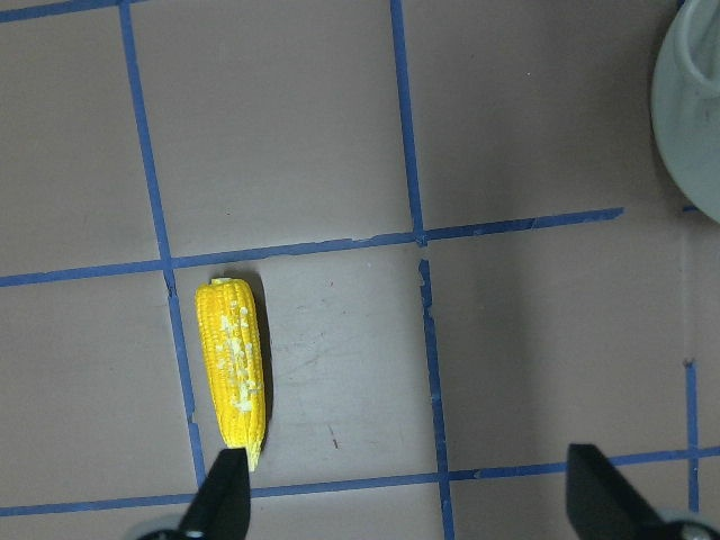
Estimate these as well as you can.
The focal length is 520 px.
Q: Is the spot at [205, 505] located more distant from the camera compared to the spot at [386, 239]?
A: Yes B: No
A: B
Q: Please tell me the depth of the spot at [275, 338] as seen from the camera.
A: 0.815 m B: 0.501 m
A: B
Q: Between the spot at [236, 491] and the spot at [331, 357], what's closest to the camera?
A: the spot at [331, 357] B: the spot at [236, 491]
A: B
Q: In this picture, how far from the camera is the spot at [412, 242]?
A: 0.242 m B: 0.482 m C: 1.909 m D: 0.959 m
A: B
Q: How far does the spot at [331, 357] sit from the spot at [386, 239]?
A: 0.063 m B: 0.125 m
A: B
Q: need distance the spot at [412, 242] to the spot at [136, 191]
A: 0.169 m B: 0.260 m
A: B
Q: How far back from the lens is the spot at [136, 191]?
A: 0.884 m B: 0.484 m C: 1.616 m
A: B
